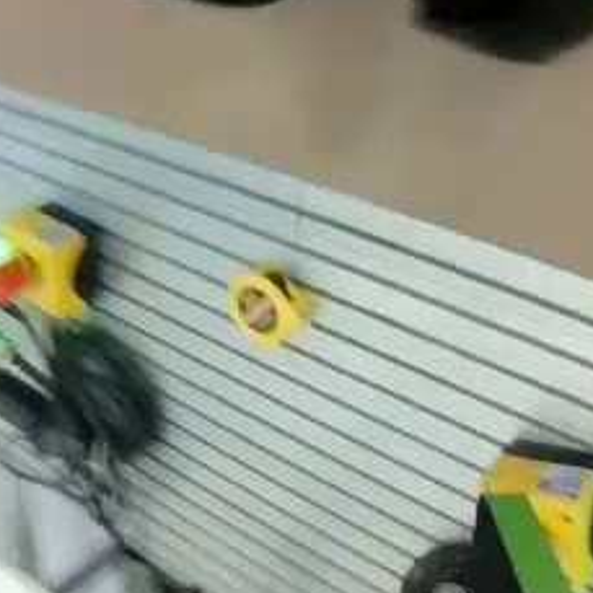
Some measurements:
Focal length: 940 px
**Question:** Tell me how wide the tape measure seen at (x=268, y=301) is. I need it in millimetres.
**Answer:** 59 millimeters

